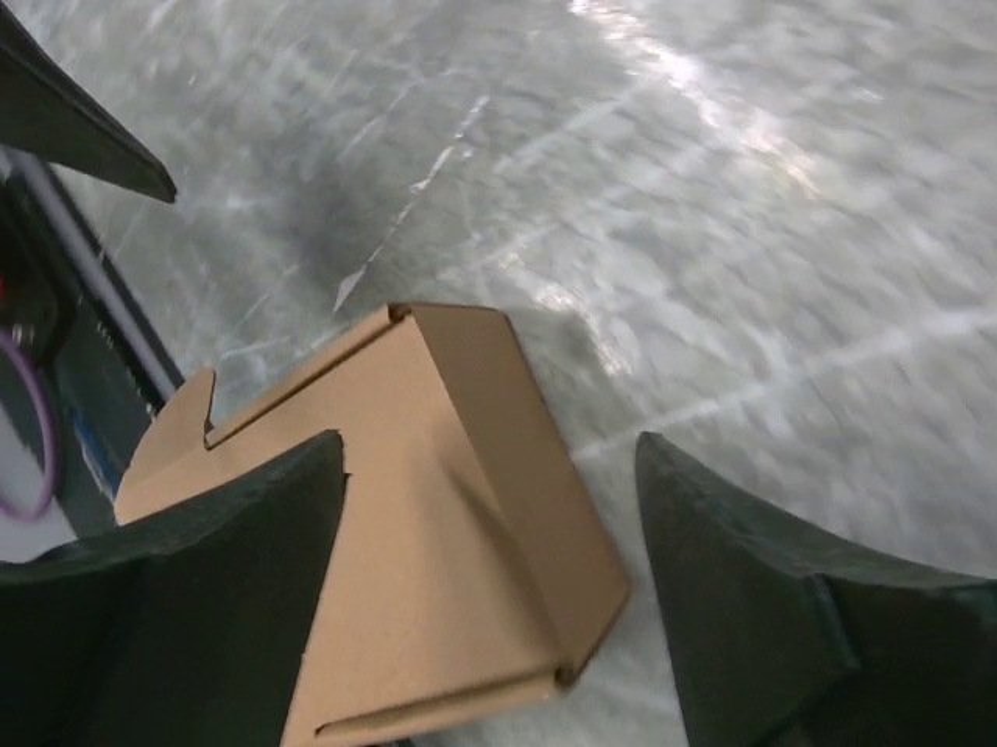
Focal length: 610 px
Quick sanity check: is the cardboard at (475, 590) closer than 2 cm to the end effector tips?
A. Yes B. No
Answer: B.
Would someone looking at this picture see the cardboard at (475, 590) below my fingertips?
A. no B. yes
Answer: B.
